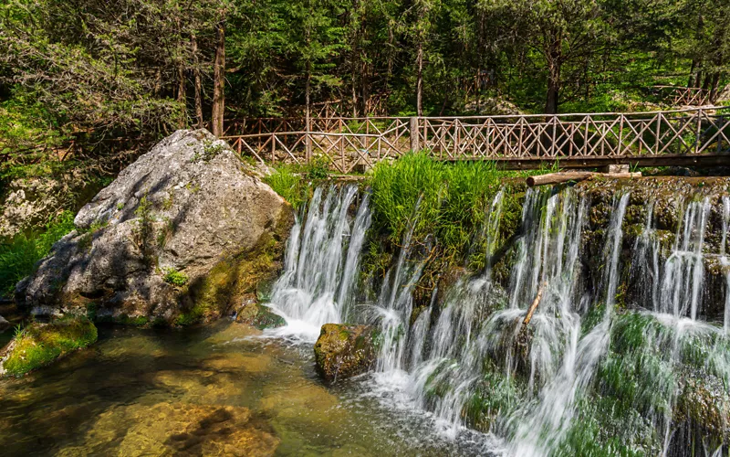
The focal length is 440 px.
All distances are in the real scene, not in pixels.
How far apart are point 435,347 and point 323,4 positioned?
16.6 meters

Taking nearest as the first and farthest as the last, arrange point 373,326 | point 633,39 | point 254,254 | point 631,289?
point 631,289 → point 373,326 → point 254,254 → point 633,39

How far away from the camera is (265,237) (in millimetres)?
9219

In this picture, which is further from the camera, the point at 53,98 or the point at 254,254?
the point at 53,98

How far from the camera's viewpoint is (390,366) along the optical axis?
21.2ft

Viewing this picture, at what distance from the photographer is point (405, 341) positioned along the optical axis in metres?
6.62

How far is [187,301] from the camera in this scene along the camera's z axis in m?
8.24

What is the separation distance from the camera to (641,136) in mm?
10828

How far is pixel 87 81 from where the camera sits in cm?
1120

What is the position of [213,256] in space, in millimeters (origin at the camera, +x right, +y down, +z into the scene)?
(-2984, 547, 8562)

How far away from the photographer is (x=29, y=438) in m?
4.75

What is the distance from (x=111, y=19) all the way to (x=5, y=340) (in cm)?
886

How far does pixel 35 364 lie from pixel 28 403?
1142mm

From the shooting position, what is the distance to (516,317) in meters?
5.71

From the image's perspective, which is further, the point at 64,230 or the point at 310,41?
the point at 310,41

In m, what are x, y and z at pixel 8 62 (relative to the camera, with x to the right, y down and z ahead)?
(-9.19, -4.27, 11.24)

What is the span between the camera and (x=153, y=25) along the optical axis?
37.1ft

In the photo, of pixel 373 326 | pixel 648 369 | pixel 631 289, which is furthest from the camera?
pixel 373 326

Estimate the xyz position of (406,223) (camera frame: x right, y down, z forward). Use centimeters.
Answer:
(72, -9, 753)

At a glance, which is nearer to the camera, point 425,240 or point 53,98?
point 425,240

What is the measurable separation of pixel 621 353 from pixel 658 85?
20.3 meters

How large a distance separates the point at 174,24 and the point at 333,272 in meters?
8.41

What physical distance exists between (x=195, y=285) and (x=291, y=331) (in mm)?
2083
